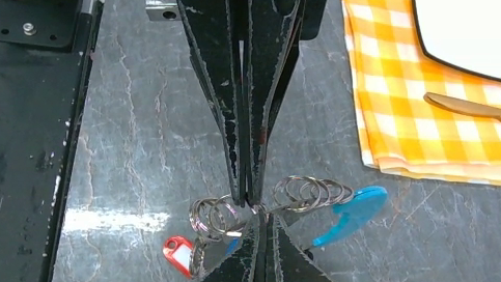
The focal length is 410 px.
Q: width of the red-tagged key in mm?
A: 22
